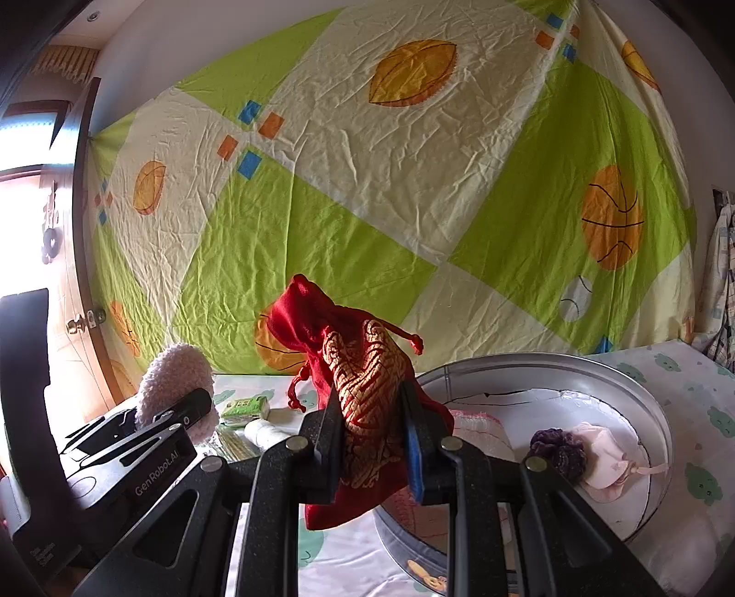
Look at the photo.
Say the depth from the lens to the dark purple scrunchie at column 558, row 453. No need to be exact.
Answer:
0.17 m.
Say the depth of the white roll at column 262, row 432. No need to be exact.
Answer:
0.30 m.
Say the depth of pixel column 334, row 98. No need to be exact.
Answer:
0.32 m.
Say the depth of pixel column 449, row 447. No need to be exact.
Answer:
0.07 m.
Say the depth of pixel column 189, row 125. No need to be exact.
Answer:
0.37 m.
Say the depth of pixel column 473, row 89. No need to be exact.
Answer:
0.28 m.
